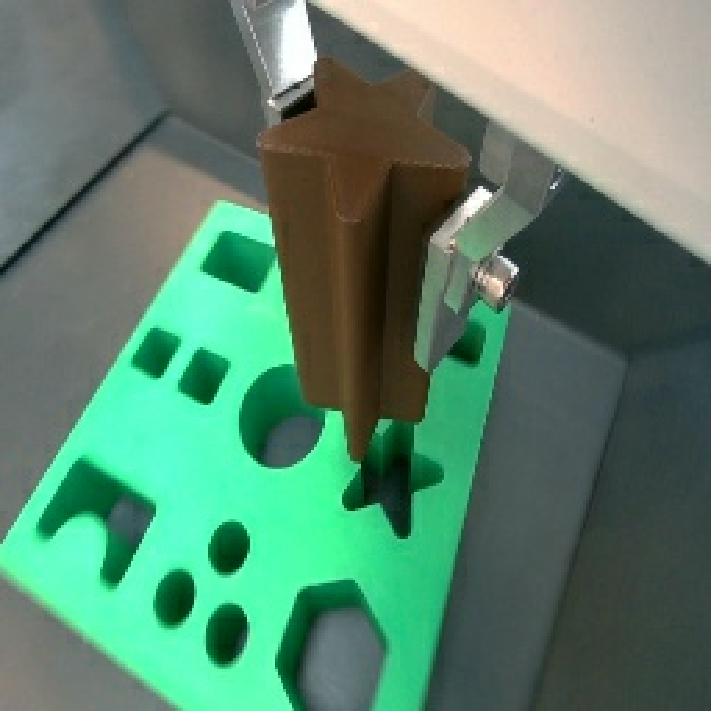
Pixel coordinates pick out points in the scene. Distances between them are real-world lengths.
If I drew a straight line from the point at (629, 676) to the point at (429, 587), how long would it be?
9.8 centimeters

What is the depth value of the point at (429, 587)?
21.3 centimeters

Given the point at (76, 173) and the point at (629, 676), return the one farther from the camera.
the point at (76, 173)

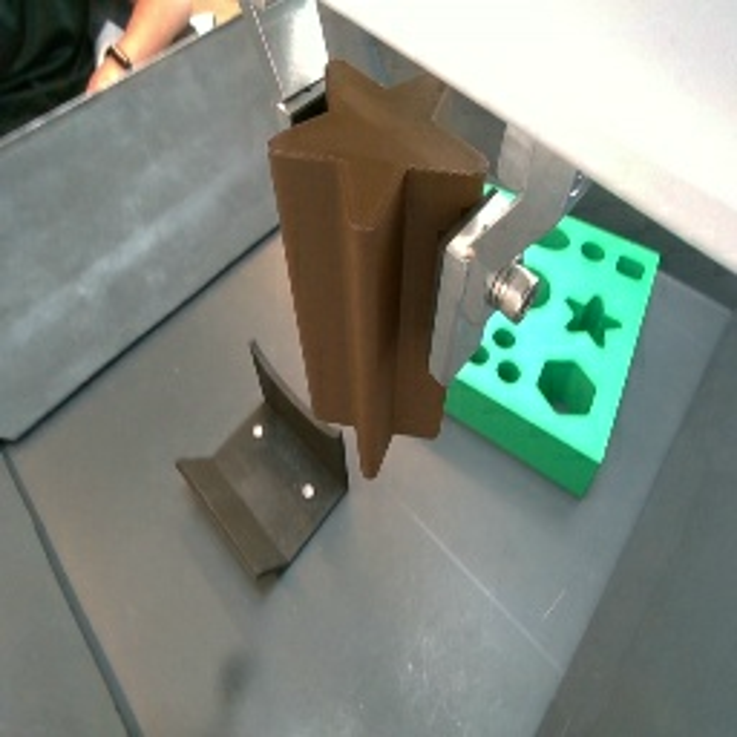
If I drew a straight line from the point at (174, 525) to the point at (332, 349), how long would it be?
34.2 centimeters

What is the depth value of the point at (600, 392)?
40.4 centimeters

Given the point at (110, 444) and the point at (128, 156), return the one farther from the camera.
the point at (128, 156)

